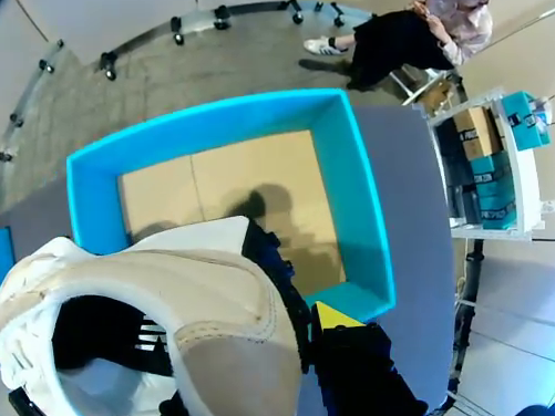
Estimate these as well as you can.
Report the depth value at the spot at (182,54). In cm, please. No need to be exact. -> 114 cm
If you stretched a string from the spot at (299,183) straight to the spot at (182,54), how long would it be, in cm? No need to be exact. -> 134 cm
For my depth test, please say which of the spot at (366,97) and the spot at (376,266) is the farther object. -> the spot at (366,97)
